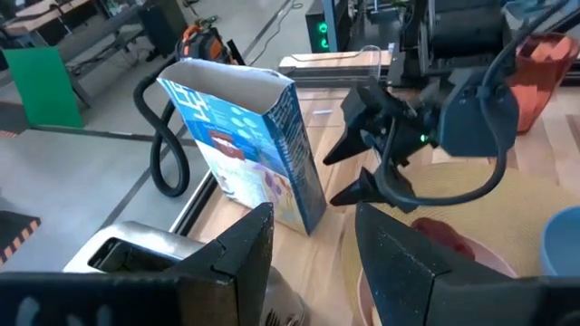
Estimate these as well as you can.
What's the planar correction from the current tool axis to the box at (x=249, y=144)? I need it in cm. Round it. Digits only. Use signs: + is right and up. (-7, -5)
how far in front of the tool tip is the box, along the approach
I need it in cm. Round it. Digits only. 27
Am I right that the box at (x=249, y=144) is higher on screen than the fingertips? yes
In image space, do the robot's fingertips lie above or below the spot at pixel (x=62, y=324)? above
